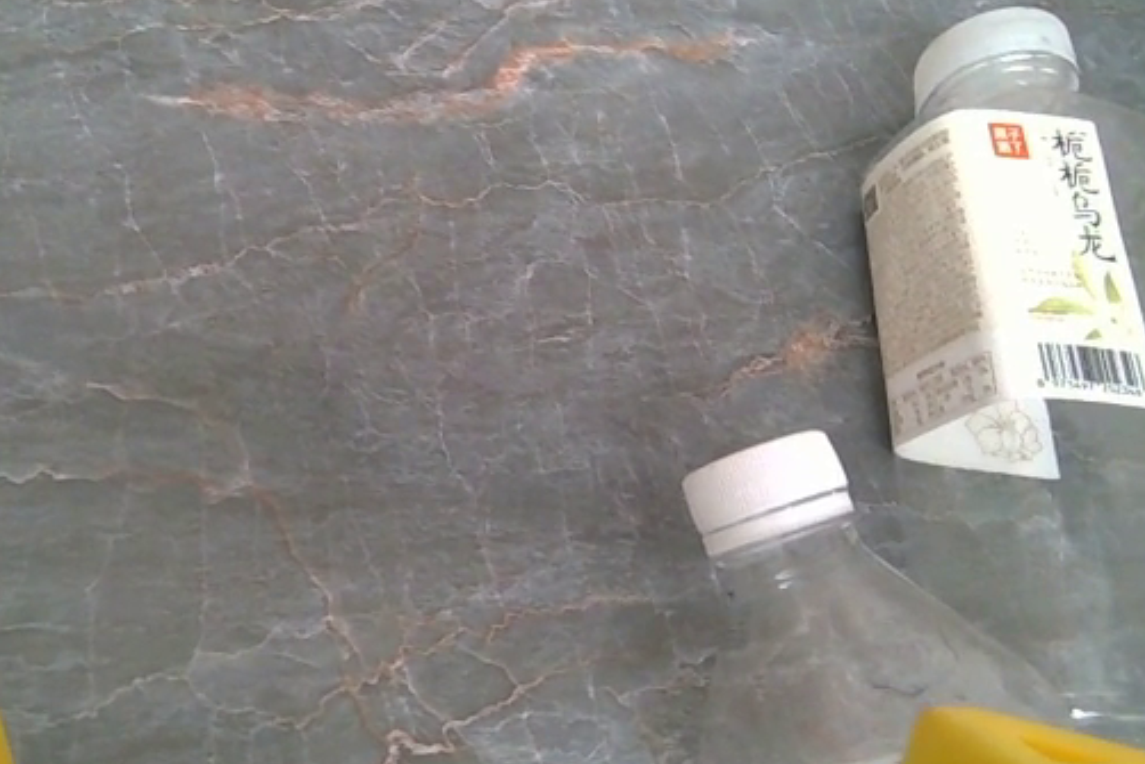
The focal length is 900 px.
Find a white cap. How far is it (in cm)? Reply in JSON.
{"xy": [785, 484], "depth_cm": 17.8}
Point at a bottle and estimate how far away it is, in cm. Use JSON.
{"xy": [842, 653], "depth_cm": 16.8}
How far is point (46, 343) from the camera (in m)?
0.20
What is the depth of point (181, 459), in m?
0.20
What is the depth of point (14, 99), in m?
0.22
